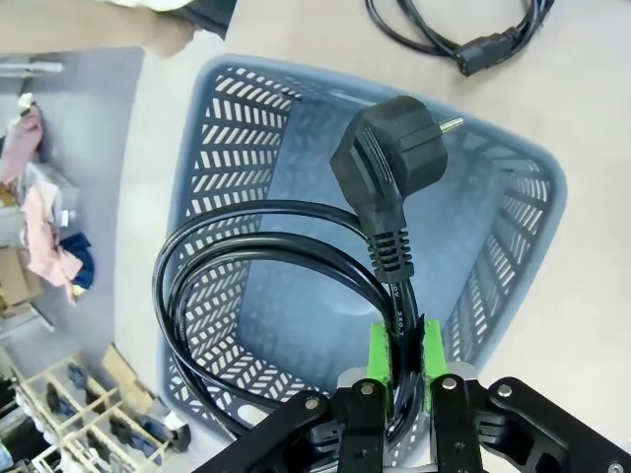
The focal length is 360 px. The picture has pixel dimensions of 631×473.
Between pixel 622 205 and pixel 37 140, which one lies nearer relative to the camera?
pixel 622 205

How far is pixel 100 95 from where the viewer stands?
1600 mm

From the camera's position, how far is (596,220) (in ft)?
0.784

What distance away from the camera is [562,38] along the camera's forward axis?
21.2cm

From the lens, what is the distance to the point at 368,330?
1.106 feet

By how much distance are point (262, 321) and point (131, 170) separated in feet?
5.157

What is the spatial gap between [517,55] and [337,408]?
29.2 centimetres

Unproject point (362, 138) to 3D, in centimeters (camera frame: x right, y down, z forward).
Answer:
(1.5, -3.3, 11.0)

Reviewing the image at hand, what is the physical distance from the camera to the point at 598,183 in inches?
9.11

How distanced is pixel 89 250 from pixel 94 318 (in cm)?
50.7

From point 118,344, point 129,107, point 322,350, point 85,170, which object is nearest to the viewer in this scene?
point 322,350

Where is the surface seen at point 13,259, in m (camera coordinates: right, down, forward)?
(-2.376, 0.137, 2.075)

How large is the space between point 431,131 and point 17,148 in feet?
8.861

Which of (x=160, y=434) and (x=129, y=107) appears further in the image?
(x=160, y=434)

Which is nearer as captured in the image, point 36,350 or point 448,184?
point 448,184

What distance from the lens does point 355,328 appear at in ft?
1.121

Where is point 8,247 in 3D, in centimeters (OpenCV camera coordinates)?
(-241.1, 4.4, 204.8)

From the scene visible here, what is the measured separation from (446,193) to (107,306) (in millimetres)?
2247

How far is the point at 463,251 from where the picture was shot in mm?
285

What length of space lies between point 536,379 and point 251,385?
292 millimetres

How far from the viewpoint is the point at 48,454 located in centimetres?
209.7

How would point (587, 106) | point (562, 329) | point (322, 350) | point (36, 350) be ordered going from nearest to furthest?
point (587, 106)
point (562, 329)
point (322, 350)
point (36, 350)

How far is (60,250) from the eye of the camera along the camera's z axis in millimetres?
1830
